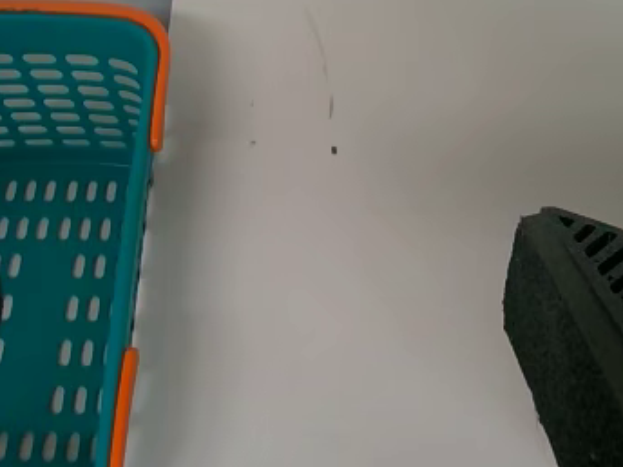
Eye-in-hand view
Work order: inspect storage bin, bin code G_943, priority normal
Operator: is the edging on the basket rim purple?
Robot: No, it's orange.
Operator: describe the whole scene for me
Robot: A plastic basket with slotted holes sits at the left, cut off by the frame. The middle is an open, pale surface with a few small dark marks and a faint scratch. A dark, rough-looking part, probably the gripper's, comes in from the lower right.
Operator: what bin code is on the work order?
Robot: G_943
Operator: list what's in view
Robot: A teal basket with orange edging, a pale surface with a few marks, and a dark slotted part at the right edge.
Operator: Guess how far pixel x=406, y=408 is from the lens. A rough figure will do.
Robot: Around 435mm
